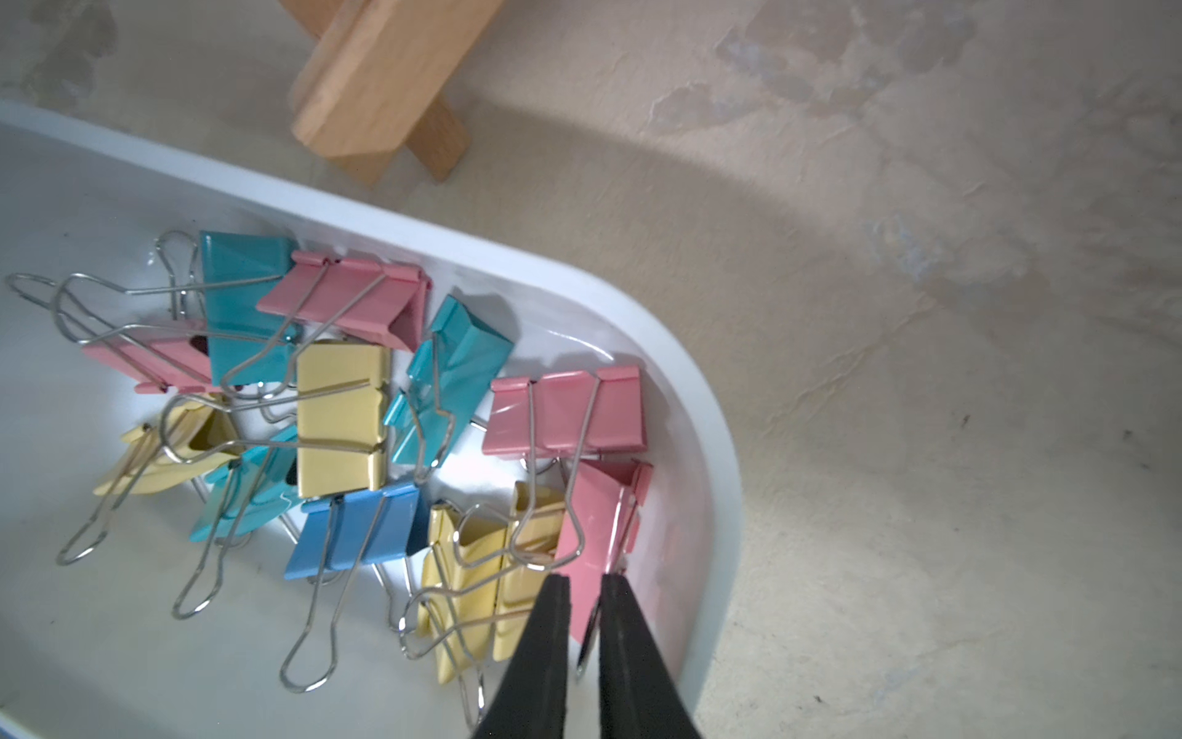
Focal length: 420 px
0.06 m of clearance, enough for the teal binder clip at <457, 363>?
yep
How far apart, point to point, are the pink clip at <383, 319> and the teal binder clip at <457, 363>? (Unit: m) Reply in plain English.
Around 0.027 m.
What depth would a depth sensor at the camera report for the yellow clip at <342, 417>? (Unit: m) Reply in plain English.
0.148 m from the camera.
Please tell me how long the teal binder clip at <457, 363> is. (Unit: m) Reply in plain English.
Maybe 0.058 m.
Depth reading at the pink clip at <383, 319>? (Unit: m) Reply in plain English.
Maybe 0.137 m.
Need depth of the teal binder clip at <457, 363> from the camera. (Unit: m) Reply in plain English.
That's 0.140 m.
